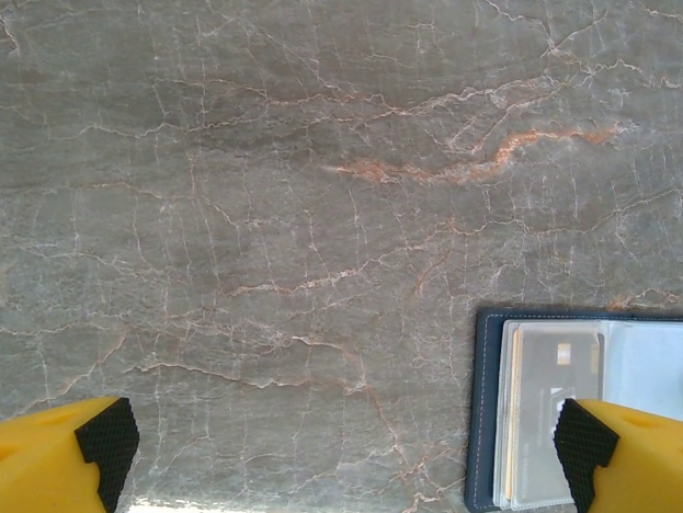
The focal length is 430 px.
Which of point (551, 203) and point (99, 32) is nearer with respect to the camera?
point (99, 32)

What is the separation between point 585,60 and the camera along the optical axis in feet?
0.791

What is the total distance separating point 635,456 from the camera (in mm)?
70

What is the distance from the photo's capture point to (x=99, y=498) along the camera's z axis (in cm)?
8.2

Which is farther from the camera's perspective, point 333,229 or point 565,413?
point 333,229

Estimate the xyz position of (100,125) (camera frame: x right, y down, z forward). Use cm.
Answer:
(-9.7, -5.3, 17.2)

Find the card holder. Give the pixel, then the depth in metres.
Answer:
[485,423], 0.216 metres

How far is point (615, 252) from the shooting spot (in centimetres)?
24.7

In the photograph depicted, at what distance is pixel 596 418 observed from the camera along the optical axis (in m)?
0.080

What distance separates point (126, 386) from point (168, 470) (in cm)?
4.0

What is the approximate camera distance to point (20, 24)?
165 mm

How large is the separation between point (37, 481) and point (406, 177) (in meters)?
0.180

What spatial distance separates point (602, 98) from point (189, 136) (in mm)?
225

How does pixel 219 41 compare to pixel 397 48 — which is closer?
pixel 219 41

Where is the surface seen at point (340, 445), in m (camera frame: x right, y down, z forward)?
(-0.001, 0.088, 0.200)

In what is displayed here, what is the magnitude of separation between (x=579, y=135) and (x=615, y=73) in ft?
0.149

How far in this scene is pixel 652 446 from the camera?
6.8 centimetres

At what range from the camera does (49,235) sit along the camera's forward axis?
0.167m
